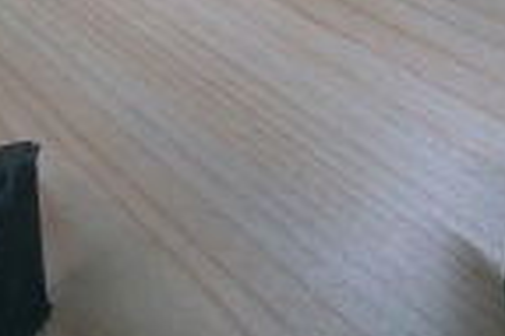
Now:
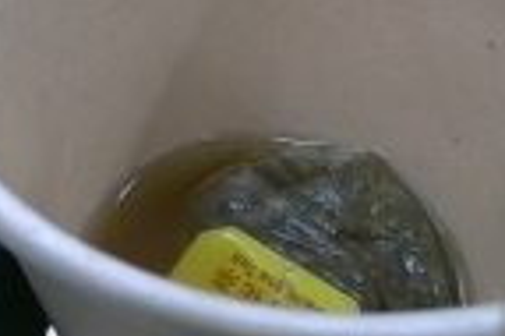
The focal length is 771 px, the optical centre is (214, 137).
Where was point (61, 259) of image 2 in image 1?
moved
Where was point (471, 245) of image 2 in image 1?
out of view
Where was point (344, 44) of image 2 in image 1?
out of view
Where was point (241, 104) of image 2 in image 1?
out of view
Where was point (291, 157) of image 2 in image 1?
out of view
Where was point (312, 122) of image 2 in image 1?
out of view
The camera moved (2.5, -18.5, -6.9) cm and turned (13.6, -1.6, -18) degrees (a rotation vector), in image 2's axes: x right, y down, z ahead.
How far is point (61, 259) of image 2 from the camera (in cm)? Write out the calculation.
Match in image 1: it moved, so can't triangulate
Depth ≈ 5.0 cm
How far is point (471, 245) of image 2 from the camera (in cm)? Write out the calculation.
Match in image 1: out of view, so can't triangulate
Depth ≈ 11.7 cm
